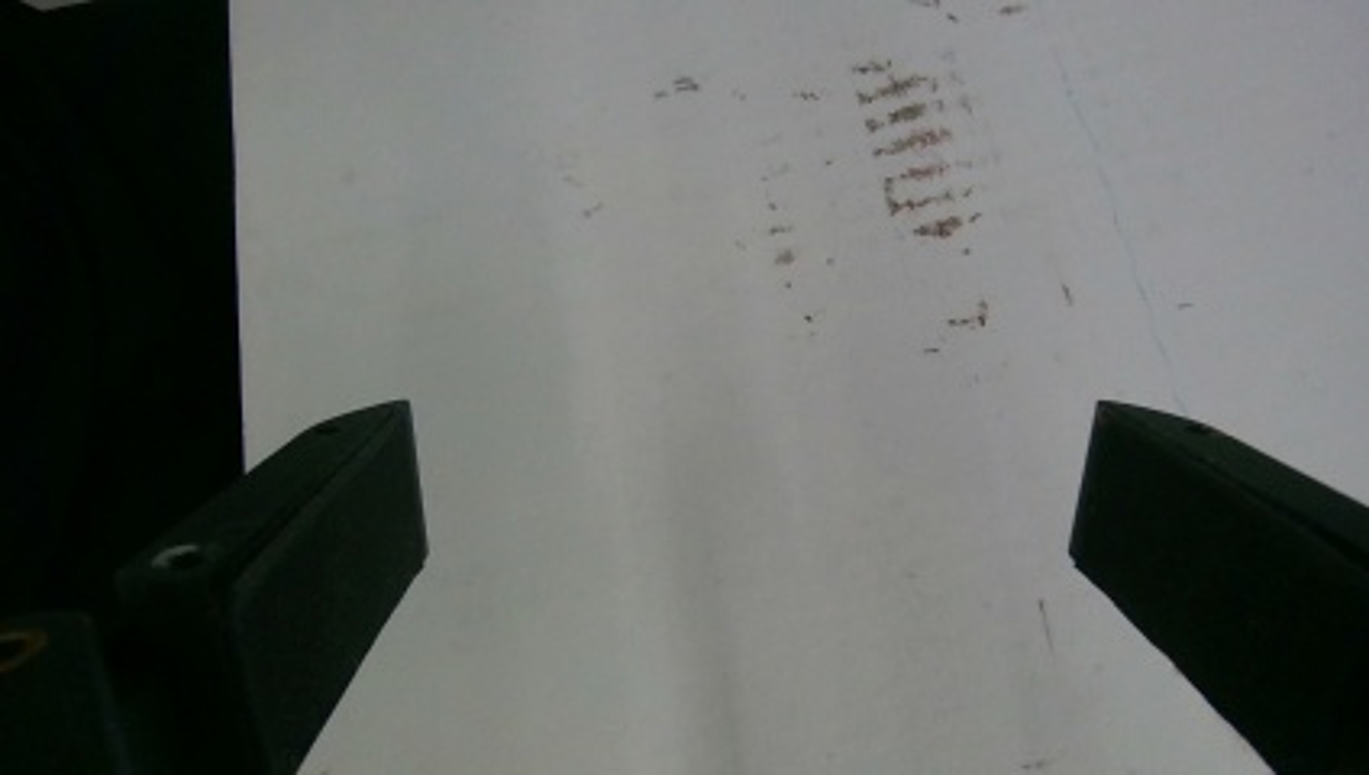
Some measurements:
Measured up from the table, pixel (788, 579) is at 0.0cm.
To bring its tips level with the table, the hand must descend 11.1cm.
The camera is 22.3cm above the table.
